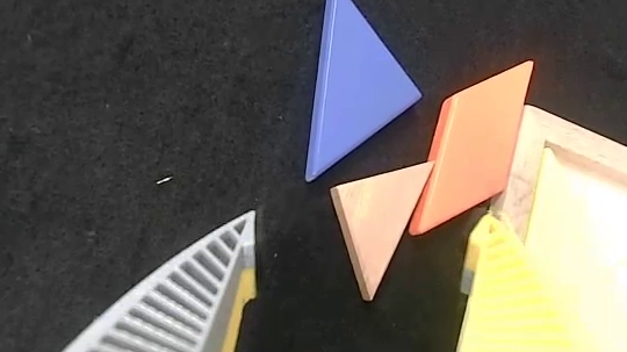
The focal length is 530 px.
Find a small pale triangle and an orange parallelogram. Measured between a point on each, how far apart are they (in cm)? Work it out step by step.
Small pale triangle: at (376, 213), depth ≈ 15.9 cm
Orange parallelogram: at (471, 149), depth ≈ 16.9 cm
Offset in the image plane ≈ 3.7 cm
Depth offset = 16.9 - 15.9 = 1.0 cm
Straight-line distance = √(offset in the image plane² + depth offset²) = √(3.7² + 1.0²) = 3.8 cm
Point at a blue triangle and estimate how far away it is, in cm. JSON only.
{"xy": [357, 84], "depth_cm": 16.5}
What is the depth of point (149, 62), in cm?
16.2
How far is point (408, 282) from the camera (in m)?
0.164
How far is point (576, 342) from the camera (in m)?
0.091
